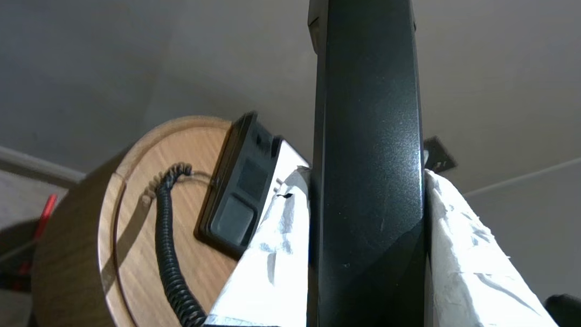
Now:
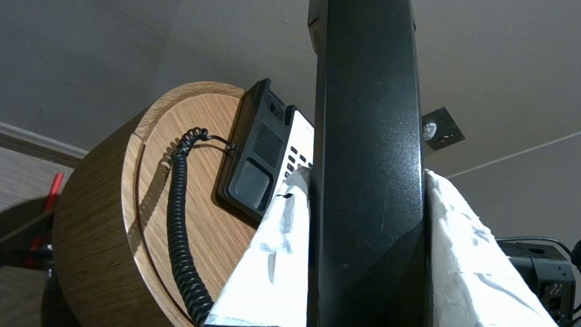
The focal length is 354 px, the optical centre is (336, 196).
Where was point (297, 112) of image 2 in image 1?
[284, 142]
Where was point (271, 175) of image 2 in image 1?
[255, 208]
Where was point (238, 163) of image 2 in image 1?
[222, 198]
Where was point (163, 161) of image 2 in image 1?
[145, 195]
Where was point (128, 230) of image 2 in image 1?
[101, 272]
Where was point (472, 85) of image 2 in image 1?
[463, 116]
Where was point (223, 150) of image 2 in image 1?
[208, 184]
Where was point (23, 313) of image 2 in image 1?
out of view
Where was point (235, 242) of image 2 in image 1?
[215, 277]
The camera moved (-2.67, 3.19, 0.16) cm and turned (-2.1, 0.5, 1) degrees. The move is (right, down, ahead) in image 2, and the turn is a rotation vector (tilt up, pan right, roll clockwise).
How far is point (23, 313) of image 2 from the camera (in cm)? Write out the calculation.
In image 1: out of view, so can't triangulate
Depth ≈ 69.5 cm
